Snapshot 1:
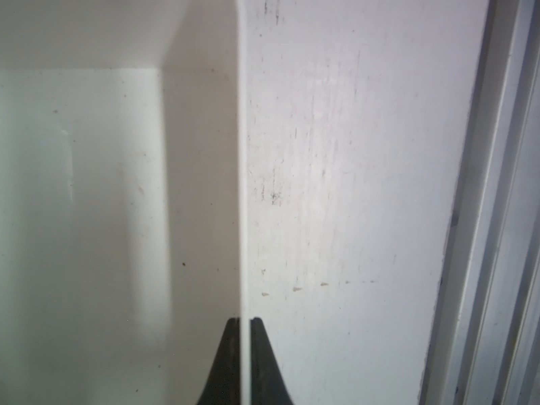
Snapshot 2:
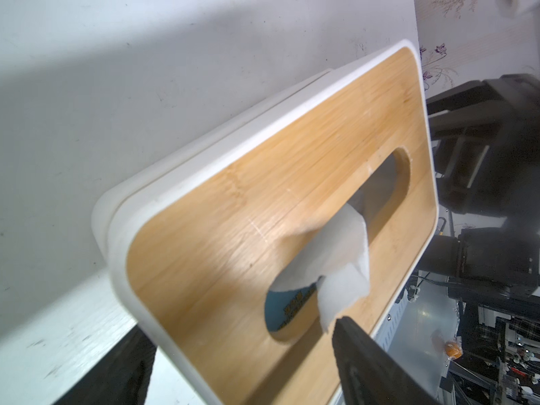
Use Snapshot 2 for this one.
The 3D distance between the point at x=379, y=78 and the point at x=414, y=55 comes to 3.4 cm.
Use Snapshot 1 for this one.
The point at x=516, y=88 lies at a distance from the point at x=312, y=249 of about 13.9 cm.
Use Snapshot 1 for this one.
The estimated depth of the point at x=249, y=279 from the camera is 12.6 cm.
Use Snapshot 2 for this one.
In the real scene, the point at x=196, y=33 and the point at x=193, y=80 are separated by 3.0 cm, point to point.
